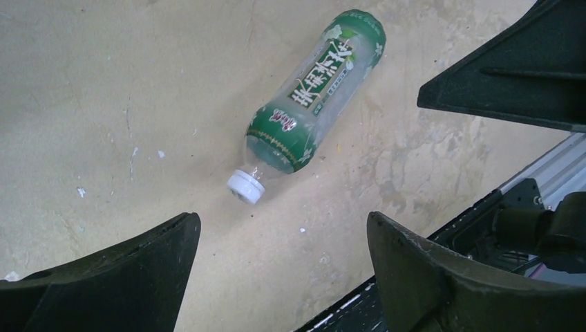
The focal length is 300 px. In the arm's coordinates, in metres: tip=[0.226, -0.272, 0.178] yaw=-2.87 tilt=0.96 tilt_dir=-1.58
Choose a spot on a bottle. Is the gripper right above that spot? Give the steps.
Bottle: at (291, 122)
Going straight down, the gripper lands at: (228, 202)
Gap right in the picture ≈ 0.036 m
Gap up in the picture ≈ 0.067 m
Picture right, in the arm's axes = (cos(yaw), sin(yaw)) = (cos(-2.87), sin(-2.87)) = (-0.963, -0.268)
Picture up, in the arm's axes = (-sin(yaw), cos(yaw)) = (0.268, -0.963)
Move = gap right × picture right + gap up × picture up = 0.036 × (-0.963, -0.268) + 0.067 × (0.268, -0.963) = (-0.017, -0.074) m
Goal = tip + move = (0.226, -0.272) + (-0.017, -0.074) = (0.209, -0.346) m
Distance to move = √((-0.017)² + (-0.074)²) = 0.076 m
Lined up (within 0.02 m)? 0.076 ≥ 0.02, so no
